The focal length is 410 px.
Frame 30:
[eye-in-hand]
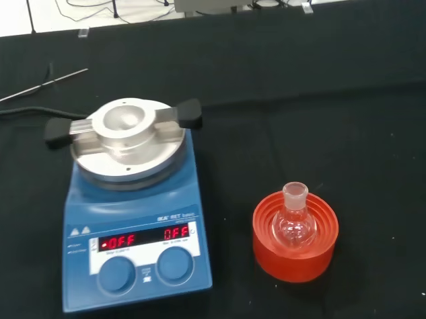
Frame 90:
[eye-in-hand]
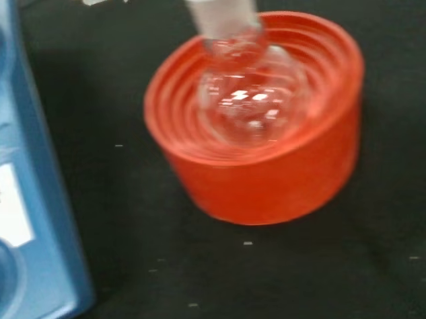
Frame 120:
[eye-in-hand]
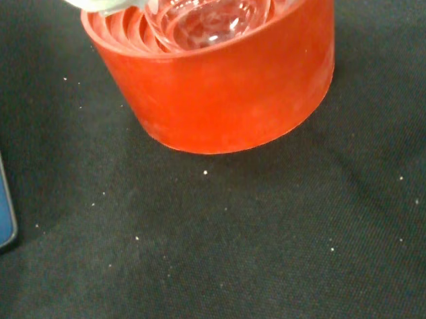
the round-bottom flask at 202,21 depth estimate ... 165 millimetres
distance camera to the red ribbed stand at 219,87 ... 136 millimetres
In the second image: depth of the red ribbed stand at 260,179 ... 163 millimetres
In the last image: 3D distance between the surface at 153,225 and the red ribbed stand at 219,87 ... 55 millimetres
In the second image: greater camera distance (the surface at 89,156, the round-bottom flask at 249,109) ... the surface at 89,156
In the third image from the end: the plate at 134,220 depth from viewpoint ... 473 millimetres
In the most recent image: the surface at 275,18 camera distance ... 126 millimetres
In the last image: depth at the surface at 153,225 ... 149 millimetres
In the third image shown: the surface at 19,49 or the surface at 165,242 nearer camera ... the surface at 165,242
